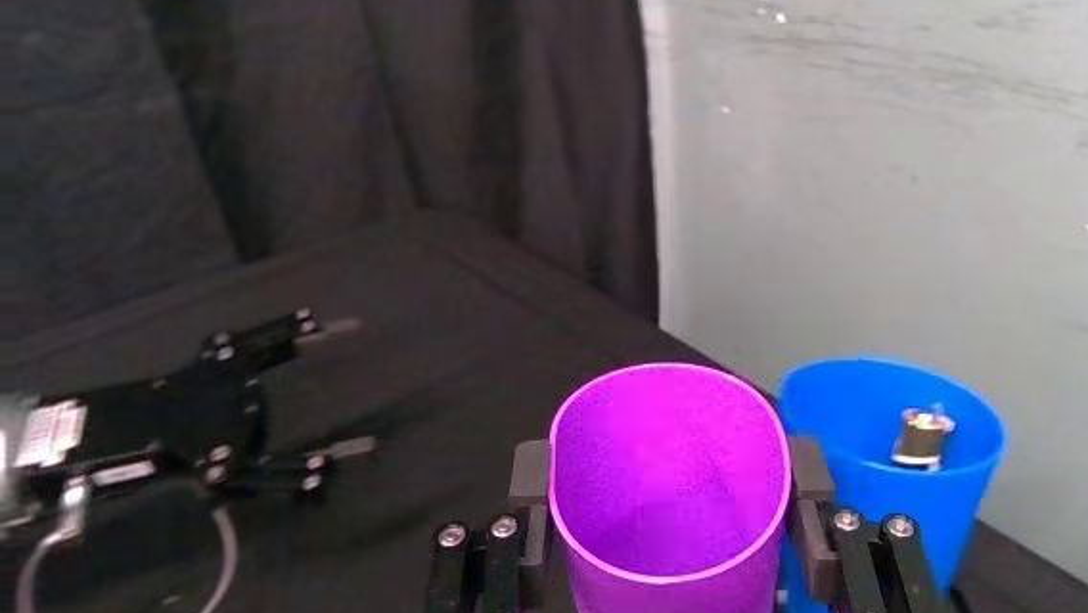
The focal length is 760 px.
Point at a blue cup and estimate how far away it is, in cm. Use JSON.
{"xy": [839, 403], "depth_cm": 24.8}
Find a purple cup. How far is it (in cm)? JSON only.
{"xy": [671, 462], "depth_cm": 17.5}
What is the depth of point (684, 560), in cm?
18.1
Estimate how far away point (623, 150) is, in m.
0.931
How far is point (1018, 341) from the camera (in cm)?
67.3
